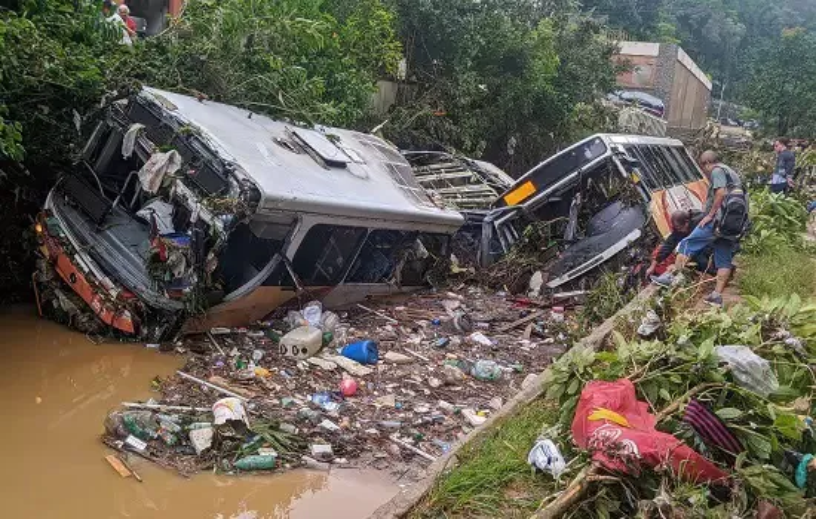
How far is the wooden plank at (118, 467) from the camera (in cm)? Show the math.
Opposite edges: (108, 454), (129, 477)
Real size ≈ 17.9 cm
Size in pixels = √((129 - 108)² + (477 - 454)²) = 31 px
Focal length ≈ 760 px
Depth = focal length × real size / size in pixels = 760 × 17.9 / 31 = 438.8 cm
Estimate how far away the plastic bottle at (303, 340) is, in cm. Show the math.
Opposite edges: (278, 342), (322, 342)
Real size ≈ 36.2 cm
Size in pixels = 322 - 278 = 44 px
Depth = focal length × real size / size in pixels = 760 × 36.2 / 44 = 625.3 cm
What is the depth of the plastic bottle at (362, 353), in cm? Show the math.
Opposite edges: (341, 352), (378, 352)
Real size ≈ 31.4 cm
Size in pixels = 378 - 341 = 37 px
Depth = focal length × real size / size in pixels = 760 × 31.4 / 37 = 645.0 cm
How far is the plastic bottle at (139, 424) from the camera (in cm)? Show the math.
Opposite edges: (123, 424), (157, 424)
Real size ≈ 21.2 cm
Size in pixels = 157 - 123 = 34 px
Depth = focal length × real size / size in pixels = 760 × 21.2 / 34 = 473.9 cm
